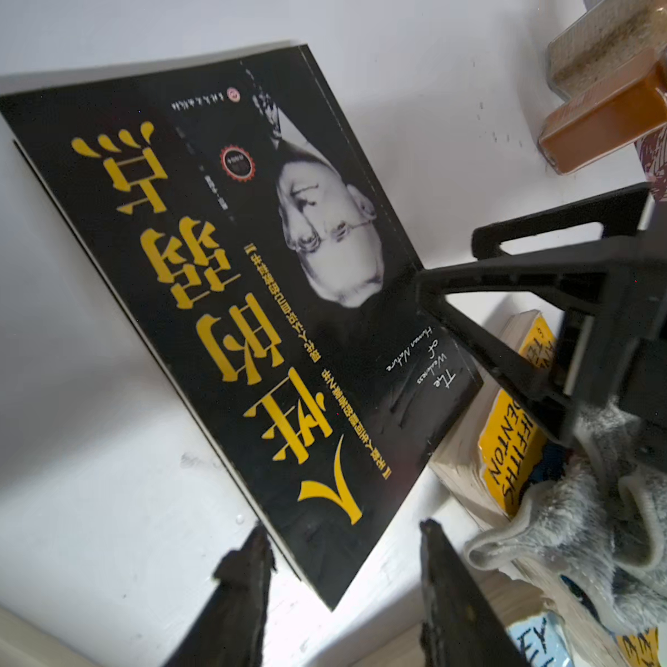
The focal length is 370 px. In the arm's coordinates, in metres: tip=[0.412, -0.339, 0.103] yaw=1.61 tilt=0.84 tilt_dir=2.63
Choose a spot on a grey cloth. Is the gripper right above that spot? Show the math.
Grey cloth: pixel (620, 521)
Spot straight below the gripper: (256, 493)
Gap right in the image ~ 0.191 m
Gap up in the image ~ -0.025 m
Image right, in the arm's axes = (cos(yaw), sin(yaw)) = (cos(1.61), sin(1.61)) = (-0.039, 0.999)
Image up, in the arm's axes = (-sin(yaw), cos(yaw)) = (-0.999, -0.039)
Move = gap right * image right + gap up * image up = 0.191 * (-0.039, 0.999) + (-0.025) * (-0.999, -0.039) = (0.018, 0.192) m
New position = tip + move = (0.412, -0.339) + (0.018, 0.192) = (0.430, -0.147) m
Distance to move = sqrt(0.018**2 + 0.192**2) = 0.193 m
Lined up (within 0.02 m)? 0.193 >= 0.02, so no
